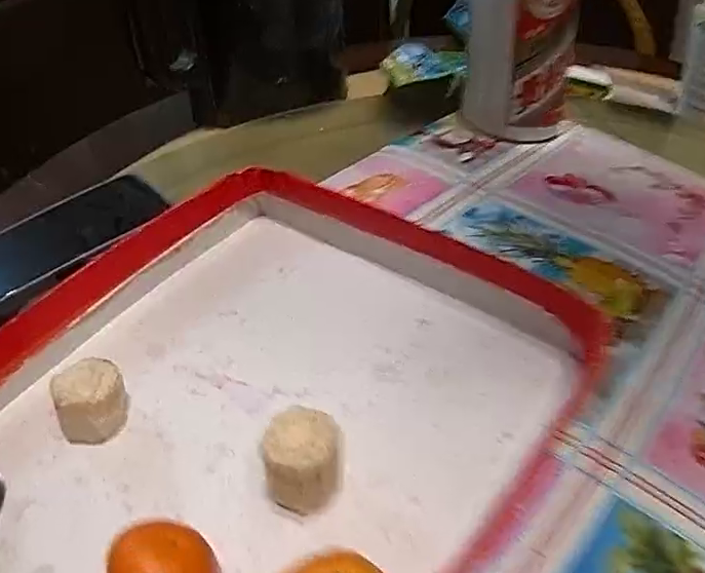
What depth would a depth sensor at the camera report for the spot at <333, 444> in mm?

Depth: 192 millimeters.

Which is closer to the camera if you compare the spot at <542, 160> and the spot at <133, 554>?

The closer one is the spot at <133, 554>.

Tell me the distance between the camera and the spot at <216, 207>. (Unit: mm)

Estimated at 324 millimeters.

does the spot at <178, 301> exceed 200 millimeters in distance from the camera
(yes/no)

Yes

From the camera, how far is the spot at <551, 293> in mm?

The spot at <551, 293> sits about 257 millimeters away.

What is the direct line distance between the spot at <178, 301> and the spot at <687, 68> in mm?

Somewhere around 526 millimeters.

